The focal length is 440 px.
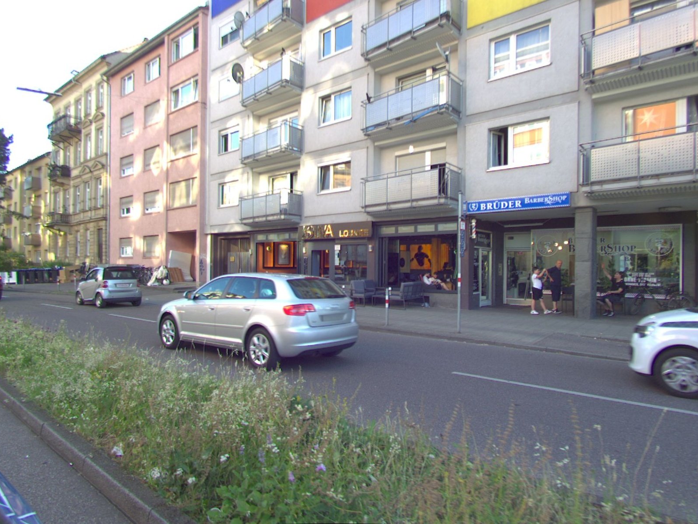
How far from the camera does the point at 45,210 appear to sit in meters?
42.0

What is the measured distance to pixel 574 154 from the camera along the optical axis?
12387mm

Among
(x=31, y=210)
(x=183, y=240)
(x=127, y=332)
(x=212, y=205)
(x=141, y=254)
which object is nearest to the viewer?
(x=127, y=332)

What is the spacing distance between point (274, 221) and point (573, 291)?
1206cm

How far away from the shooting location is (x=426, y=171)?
16027 millimetres

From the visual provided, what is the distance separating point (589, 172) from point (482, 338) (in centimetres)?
611

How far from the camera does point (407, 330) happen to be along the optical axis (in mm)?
10647

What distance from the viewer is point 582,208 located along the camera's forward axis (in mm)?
12449

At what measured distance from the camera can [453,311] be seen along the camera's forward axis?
47.7ft

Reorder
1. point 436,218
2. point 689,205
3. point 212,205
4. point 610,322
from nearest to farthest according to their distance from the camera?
point 610,322 → point 689,205 → point 436,218 → point 212,205

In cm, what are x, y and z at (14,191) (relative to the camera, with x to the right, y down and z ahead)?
(-3858, -793, 4906)

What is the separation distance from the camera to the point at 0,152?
4086 centimetres

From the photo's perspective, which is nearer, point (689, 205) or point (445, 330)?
point (445, 330)

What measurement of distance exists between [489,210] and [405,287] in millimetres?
5547

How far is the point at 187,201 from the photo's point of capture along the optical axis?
25.2m

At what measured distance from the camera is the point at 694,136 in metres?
10.1

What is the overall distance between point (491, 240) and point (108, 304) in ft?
47.0

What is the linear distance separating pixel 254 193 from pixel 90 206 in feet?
66.9

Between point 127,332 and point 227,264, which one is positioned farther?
point 227,264

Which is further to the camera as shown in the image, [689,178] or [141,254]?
[141,254]

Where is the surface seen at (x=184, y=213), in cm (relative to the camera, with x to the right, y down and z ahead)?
(-959, -275, 2510)

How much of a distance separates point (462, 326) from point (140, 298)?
1220cm

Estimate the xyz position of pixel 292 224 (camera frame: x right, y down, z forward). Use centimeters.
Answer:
(-254, -164, 1958)
